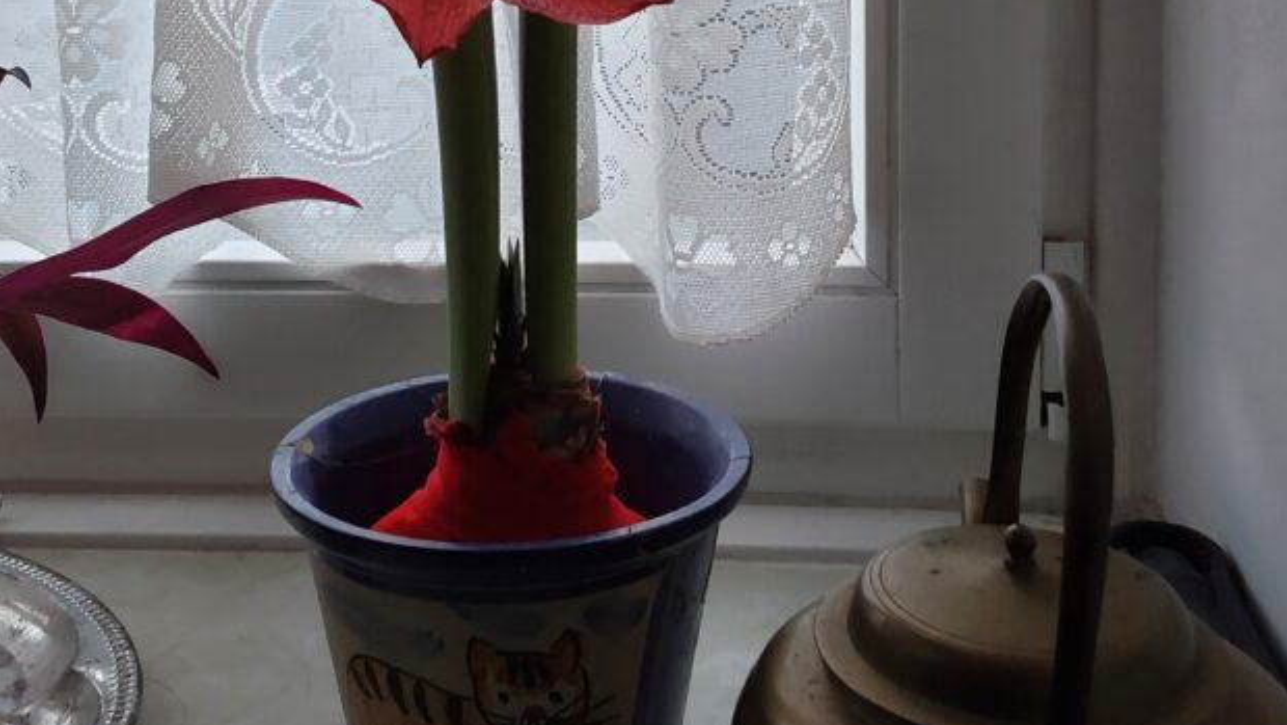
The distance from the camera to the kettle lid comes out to 28.6 inches.
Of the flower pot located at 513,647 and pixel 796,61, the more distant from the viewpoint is pixel 796,61.
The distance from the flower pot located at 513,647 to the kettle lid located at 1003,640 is 7.0 inches.
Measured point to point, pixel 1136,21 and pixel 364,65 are 13.1 inches apart.
